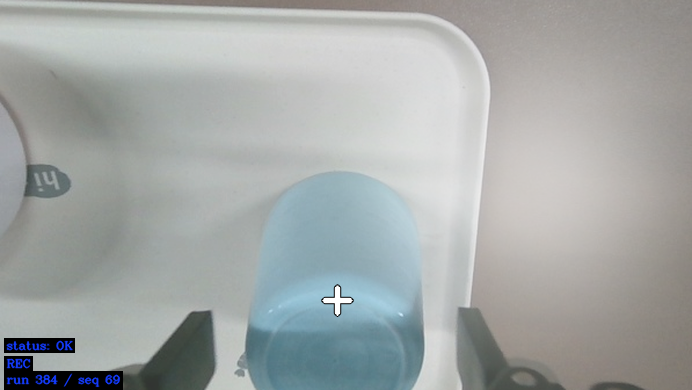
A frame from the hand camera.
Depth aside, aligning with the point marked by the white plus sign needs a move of 0.3 centimetres to the right and 2.3 centimetres up.
